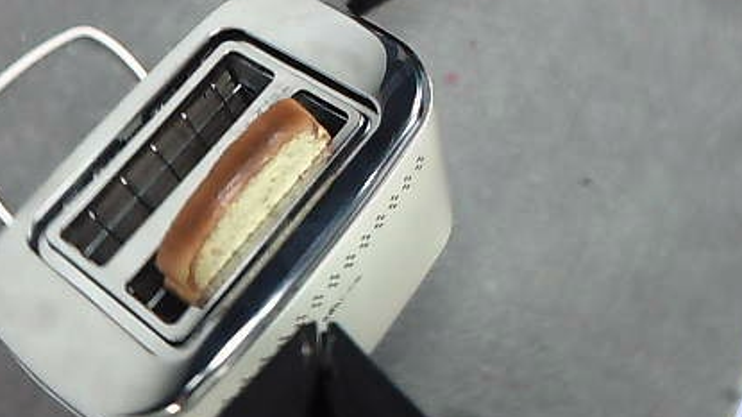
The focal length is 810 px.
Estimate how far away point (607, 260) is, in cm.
54.0
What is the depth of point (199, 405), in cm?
37.3
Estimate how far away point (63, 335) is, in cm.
39.1
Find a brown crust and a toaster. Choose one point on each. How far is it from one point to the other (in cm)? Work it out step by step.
Brown crust: at (288, 120), depth: about 37.5 cm
Toaster: at (77, 301), depth: about 39.9 cm
Gap across the image: about 13.6 cm
Depth gap = 39.9 - 37.5 = 2.4 cm
Distance = sqrt(gap across the image^2 + depth gap^2) = sqrt(13.6^2 + 2.4^2) = 13.8 cm
